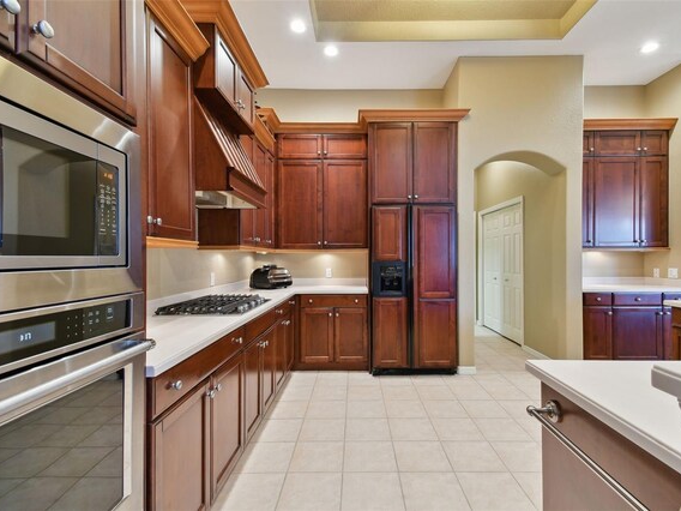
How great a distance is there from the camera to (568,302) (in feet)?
12.4

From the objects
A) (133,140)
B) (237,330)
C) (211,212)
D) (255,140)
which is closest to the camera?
(133,140)

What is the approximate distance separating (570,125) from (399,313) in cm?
290

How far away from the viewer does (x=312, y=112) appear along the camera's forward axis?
15.2 feet

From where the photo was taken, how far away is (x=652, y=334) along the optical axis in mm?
3813

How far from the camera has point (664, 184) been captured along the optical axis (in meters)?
4.06

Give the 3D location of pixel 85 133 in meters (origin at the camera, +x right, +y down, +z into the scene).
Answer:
(-0.67, -0.32, 0.93)

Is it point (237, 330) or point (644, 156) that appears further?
point (644, 156)

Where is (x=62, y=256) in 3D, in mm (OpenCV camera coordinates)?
(-686, 1, 866)

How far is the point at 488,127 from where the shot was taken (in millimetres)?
3828

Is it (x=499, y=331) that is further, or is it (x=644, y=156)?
(x=499, y=331)

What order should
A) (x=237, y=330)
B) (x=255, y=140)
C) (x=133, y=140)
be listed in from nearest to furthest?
1. (x=133, y=140)
2. (x=237, y=330)
3. (x=255, y=140)

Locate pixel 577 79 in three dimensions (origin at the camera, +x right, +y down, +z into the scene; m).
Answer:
(2.71, -2.01, 3.77)

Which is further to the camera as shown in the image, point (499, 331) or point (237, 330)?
point (499, 331)

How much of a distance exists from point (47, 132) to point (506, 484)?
2.62 metres

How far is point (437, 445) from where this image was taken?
2.39 m

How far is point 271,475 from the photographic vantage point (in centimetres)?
210

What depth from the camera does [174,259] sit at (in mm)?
2652

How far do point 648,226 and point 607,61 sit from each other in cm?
205

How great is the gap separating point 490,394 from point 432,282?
125cm

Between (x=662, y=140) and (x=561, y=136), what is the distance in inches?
59.4

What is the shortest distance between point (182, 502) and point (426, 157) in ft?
11.8

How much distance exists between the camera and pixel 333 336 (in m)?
3.92
